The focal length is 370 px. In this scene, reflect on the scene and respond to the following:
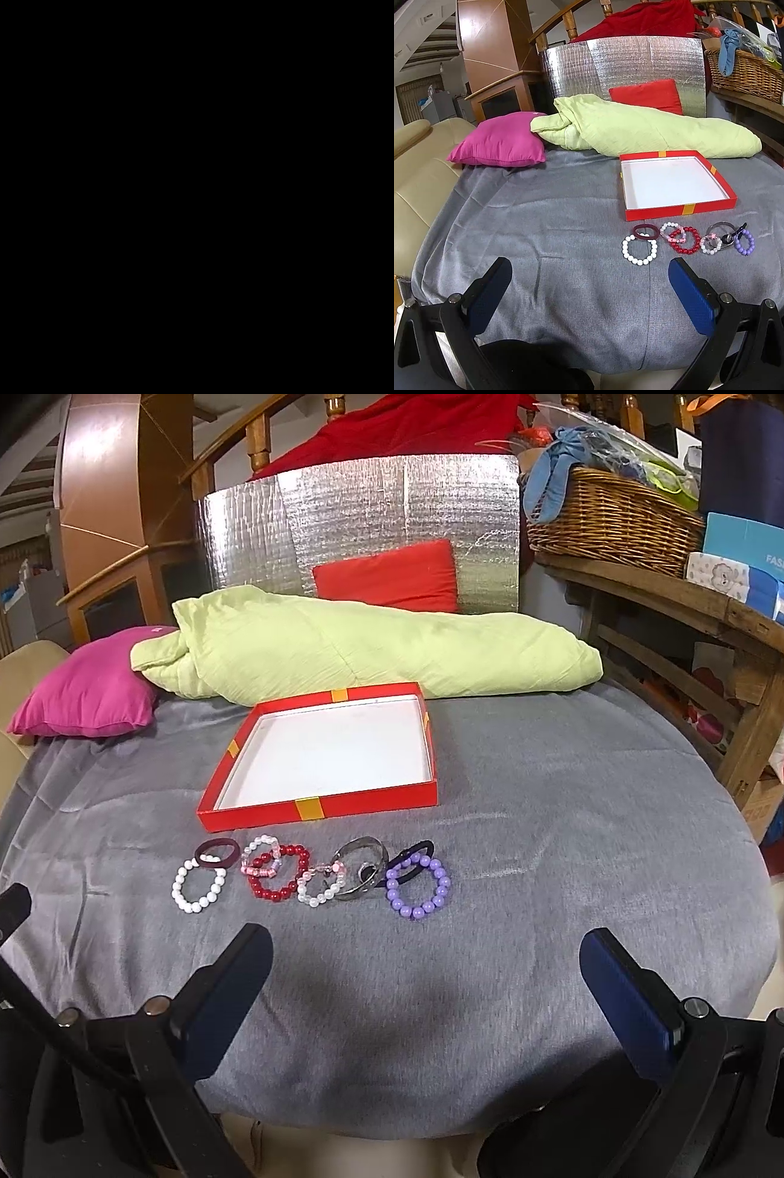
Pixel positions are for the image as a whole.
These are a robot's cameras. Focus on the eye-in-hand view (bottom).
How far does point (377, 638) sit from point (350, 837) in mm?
357

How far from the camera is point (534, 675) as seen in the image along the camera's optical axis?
21.37 inches

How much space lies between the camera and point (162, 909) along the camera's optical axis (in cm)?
30.3

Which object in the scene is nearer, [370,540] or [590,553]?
[590,553]

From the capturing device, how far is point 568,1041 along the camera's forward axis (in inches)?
7.31

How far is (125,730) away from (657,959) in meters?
0.896

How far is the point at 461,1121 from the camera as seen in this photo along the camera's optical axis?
0.561 ft

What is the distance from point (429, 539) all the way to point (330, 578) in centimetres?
32.0

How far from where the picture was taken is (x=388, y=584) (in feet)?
3.135

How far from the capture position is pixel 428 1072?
0.610 feet

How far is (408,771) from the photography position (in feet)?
1.375

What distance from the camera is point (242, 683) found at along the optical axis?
1.913 feet

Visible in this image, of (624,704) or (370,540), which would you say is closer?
(624,704)

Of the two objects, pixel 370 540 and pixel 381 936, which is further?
pixel 370 540

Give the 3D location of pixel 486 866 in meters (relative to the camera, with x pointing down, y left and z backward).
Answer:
(0.068, -0.081, -0.306)

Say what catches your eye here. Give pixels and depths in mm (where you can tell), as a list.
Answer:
- red pillow [388, 572]: 948 mm
- grey cloth [538, 816]: 346 mm
- pink pillow [85, 695]
- red box [321, 809]: 369 mm
- green blanket [356, 648]: 565 mm

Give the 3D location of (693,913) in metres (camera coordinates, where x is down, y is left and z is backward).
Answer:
(0.108, -0.267, -0.234)

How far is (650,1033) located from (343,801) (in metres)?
0.331
